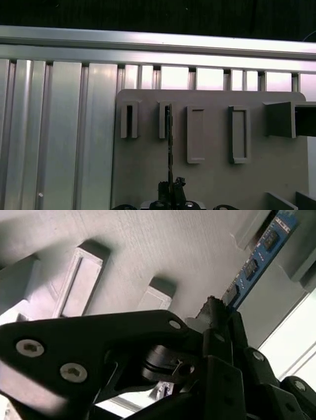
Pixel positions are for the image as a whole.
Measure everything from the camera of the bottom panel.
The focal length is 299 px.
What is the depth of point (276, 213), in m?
0.150
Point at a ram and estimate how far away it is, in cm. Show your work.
Location: (259, 255)
Endpoints: (230, 306), (290, 213)
Span in the image = sqrt((290 - 230)**2 + (306 - 213)**2) = 111 px
Actual span ~ 5.3 cm
Distance from the camera = focal length * actual span / span in the image = 299 * 5.3 / 111 = 14.3 cm
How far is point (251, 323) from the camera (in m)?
0.209
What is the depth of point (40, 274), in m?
0.196
